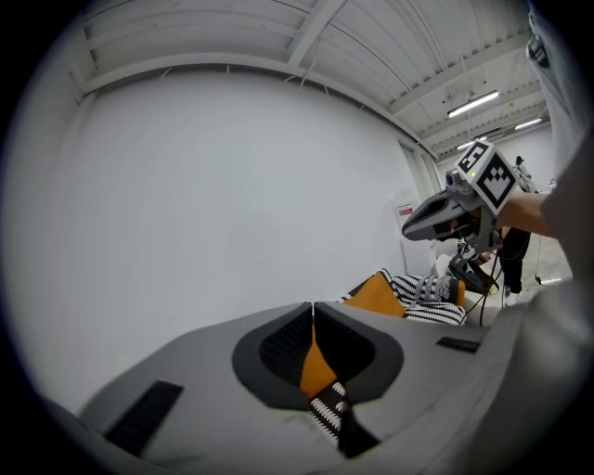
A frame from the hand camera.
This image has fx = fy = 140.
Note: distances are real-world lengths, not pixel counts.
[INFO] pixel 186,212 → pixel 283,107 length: 1111 millimetres
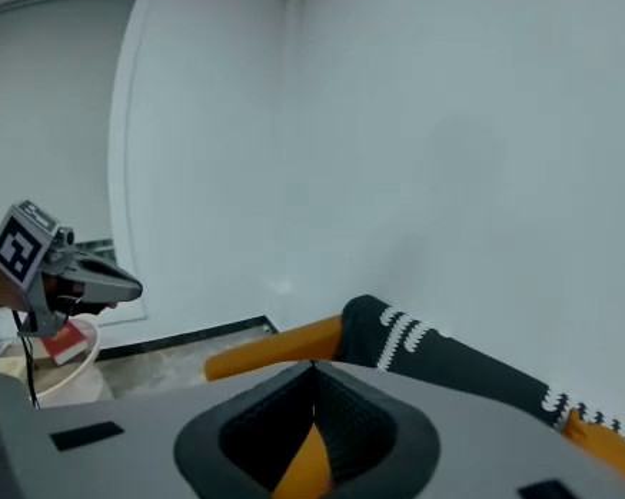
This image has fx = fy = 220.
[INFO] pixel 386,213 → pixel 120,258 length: 1383 millimetres
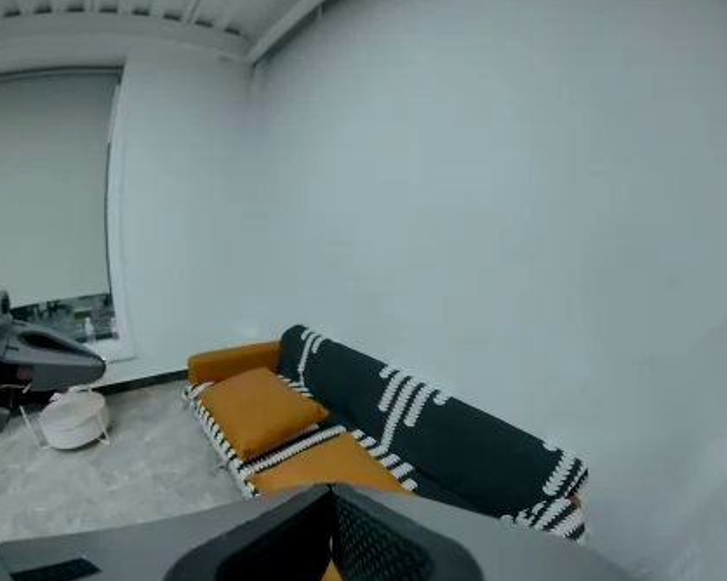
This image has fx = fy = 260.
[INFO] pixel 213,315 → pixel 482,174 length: 1976 millimetres
